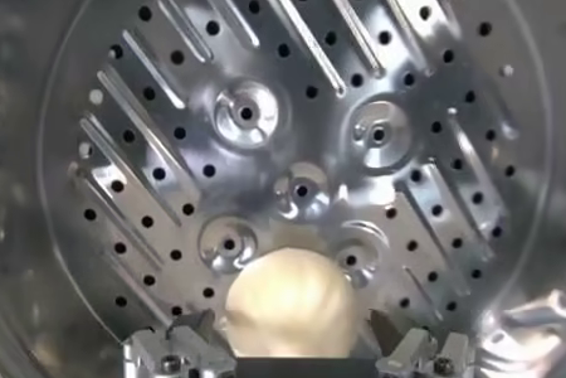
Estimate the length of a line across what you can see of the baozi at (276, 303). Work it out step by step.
Actual size ≈ 7.4 cm
Endpoints: (225, 303), (355, 303)
Size in the image = 355 − 225 = 130 px
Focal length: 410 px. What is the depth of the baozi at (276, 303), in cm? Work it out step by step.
Distance = focal length × actual size ÷ size in the image = 410 × 7.4 ÷ 130 = 23.3 cm
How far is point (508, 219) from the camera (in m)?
0.240
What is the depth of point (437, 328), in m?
0.257
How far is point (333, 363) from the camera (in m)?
0.163
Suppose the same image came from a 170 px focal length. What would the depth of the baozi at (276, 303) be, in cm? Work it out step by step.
Distance = focal length × actual size ÷ size in the image = 170 × 7.4 ÷ 130 = 9.7 cm
